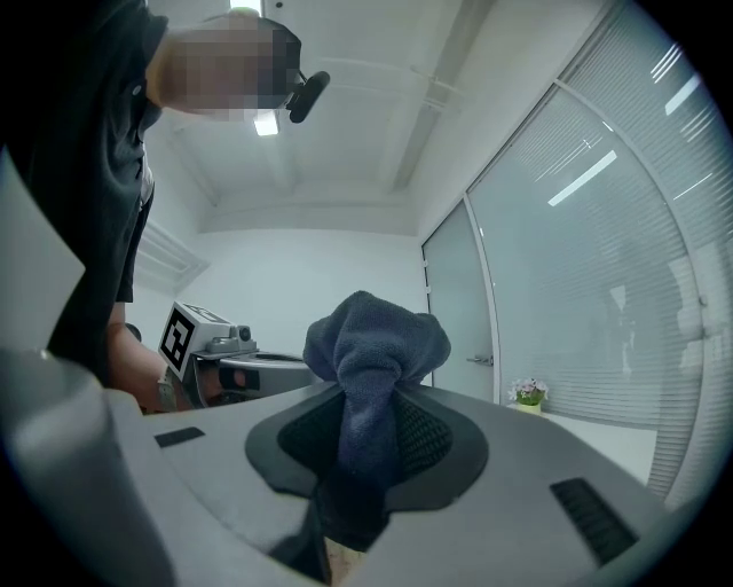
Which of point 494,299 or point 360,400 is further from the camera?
point 494,299

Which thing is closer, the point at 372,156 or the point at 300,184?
the point at 372,156

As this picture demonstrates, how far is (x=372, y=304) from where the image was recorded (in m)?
0.11

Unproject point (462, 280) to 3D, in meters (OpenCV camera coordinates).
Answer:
(0.786, -0.109, 1.347)

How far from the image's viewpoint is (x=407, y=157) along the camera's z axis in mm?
1971

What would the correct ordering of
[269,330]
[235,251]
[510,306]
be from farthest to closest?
[235,251] > [269,330] > [510,306]

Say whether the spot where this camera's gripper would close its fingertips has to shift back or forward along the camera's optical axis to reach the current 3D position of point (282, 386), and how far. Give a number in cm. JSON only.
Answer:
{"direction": "forward", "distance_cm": 2.4}

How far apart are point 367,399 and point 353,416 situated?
1.5 cm

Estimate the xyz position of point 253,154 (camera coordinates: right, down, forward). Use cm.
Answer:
(-149.3, -180.6, 162.6)

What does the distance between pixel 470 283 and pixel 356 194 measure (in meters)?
1.94

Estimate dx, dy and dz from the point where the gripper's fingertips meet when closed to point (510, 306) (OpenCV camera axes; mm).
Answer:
(866, 29, 768)

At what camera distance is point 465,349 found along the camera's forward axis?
1.26 metres

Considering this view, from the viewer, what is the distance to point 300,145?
169.3 centimetres

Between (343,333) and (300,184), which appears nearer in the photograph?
(343,333)

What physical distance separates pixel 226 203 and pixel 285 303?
2.01 m

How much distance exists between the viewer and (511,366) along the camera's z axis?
82.0cm

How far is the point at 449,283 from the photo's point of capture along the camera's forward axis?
1529 mm

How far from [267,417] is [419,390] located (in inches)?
2.95

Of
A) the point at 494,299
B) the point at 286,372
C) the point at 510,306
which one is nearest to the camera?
the point at 286,372

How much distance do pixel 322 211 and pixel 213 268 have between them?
5.224 feet

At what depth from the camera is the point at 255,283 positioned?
5.725 ft

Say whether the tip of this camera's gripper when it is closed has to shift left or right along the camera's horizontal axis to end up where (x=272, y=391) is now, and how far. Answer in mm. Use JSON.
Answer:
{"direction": "left", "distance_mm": 77}

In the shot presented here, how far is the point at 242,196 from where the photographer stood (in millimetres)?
2084

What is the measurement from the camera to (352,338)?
9.9 cm

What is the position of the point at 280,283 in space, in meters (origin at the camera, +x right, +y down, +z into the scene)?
(-0.979, -0.104, 1.780)

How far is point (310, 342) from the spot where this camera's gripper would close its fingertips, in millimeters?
39

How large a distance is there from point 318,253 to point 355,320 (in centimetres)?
196.9
